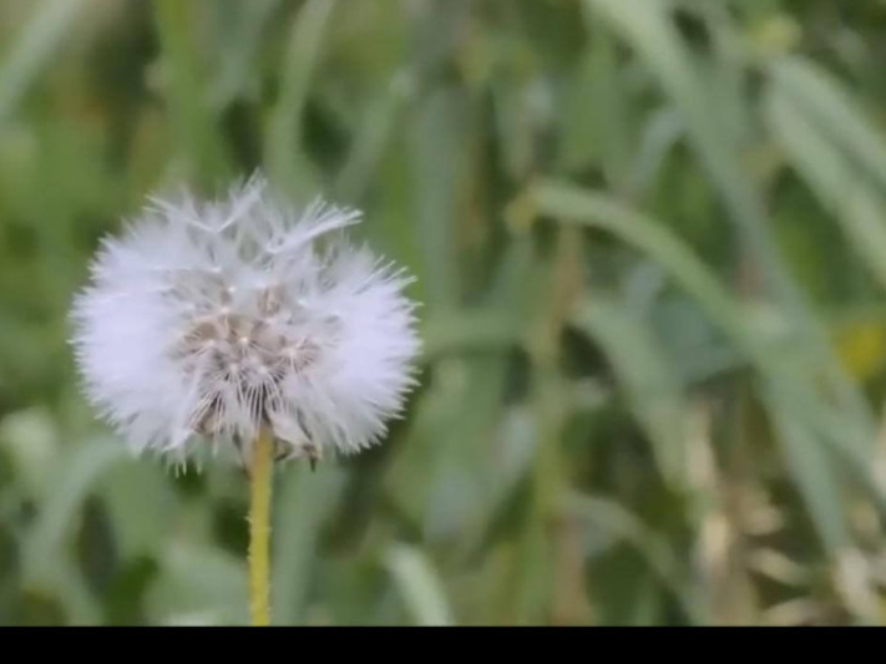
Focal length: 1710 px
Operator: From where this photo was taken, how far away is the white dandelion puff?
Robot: Roughly 21.8 centimetres.
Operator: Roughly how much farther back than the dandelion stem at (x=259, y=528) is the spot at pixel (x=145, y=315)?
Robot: Roughly 3.3 centimetres.
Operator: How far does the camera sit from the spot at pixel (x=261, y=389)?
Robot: Roughly 20.2 centimetres.
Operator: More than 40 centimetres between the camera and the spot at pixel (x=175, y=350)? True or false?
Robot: False.
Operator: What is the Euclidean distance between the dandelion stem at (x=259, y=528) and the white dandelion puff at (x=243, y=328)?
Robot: Roughly 3.7 centimetres.
